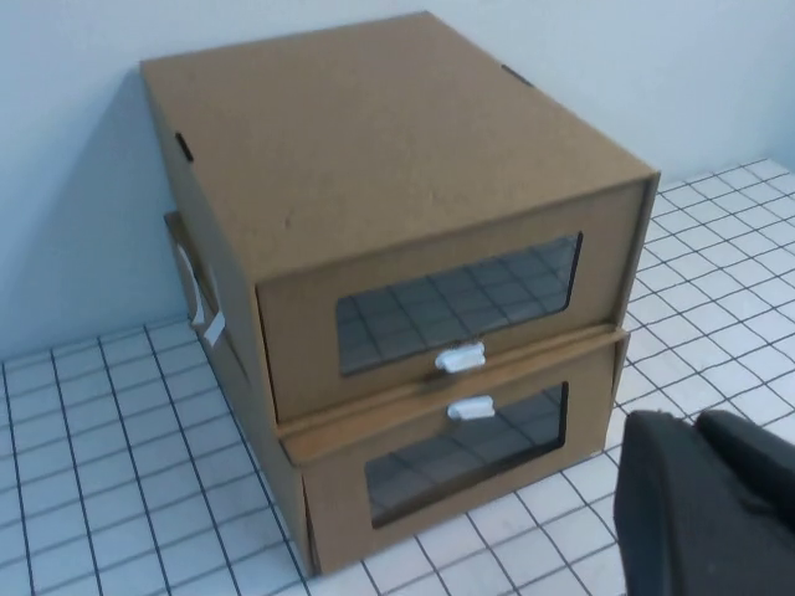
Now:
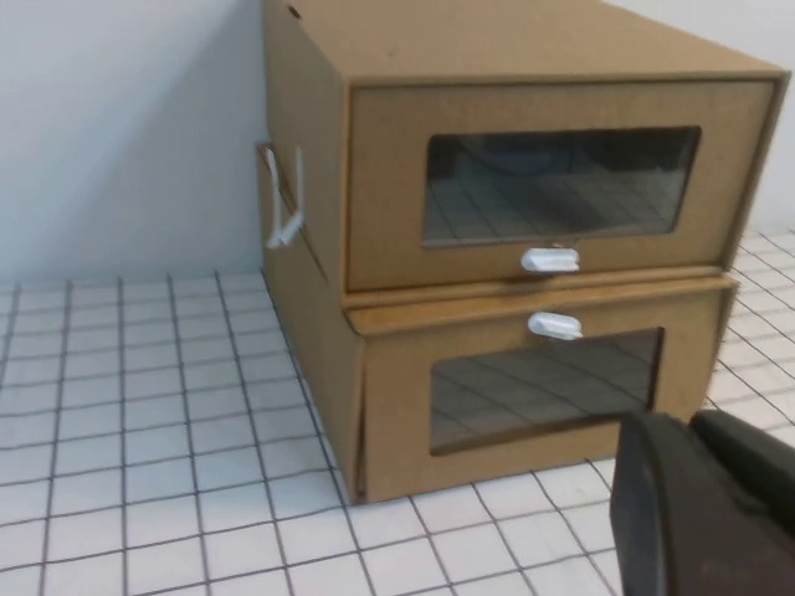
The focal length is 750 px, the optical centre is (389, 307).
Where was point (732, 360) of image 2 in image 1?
[635, 353]
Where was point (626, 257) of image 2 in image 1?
[527, 336]
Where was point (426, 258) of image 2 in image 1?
[347, 383]
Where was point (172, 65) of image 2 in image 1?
[61, 149]
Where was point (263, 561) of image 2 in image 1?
out of view
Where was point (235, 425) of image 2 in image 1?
[193, 507]
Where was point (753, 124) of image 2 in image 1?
[628, 214]
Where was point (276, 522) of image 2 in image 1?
out of view
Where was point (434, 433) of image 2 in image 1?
[374, 512]
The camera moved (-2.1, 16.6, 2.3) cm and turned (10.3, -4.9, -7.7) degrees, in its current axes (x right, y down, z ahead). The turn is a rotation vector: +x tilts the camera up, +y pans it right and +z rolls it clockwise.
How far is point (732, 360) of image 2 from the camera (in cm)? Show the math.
Match in image 1: (635, 353)
Lens distortion: small
With the camera's turn undone = (635, 353) rotated by (-10.3, 4.9, 7.7) degrees = (699, 535)
Shift in y = 535 - 360 = 175 px
Pixels from centre = 535 - 307 = 228 px
Depth = (focal length * move down - pixels from centre * move ahead) / shift = (750 * 16.6 - 228 * 2.3) / 175 = (12450 - 524.4) / 175 = 11925.6 / 175 = 68.1 cm
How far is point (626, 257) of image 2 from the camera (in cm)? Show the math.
Match in image 1: (527, 336)
Lens distortion: small
With the camera's turn undone = (527, 336) rotated by (-10.3, 4.9, 7.7) degrees = (584, 499)
Shift in y = 499 - 257 = 242 px
Pixels from centre = 499 - 307 = 192 px
Depth = (focal length * move down - pixels from centre * move ahead) / shift = (750 * 16.6 - 192 * 2.3) / 242 = (12450 - 441.6) / 242 = 12008.4 / 242 = 49.6 cm
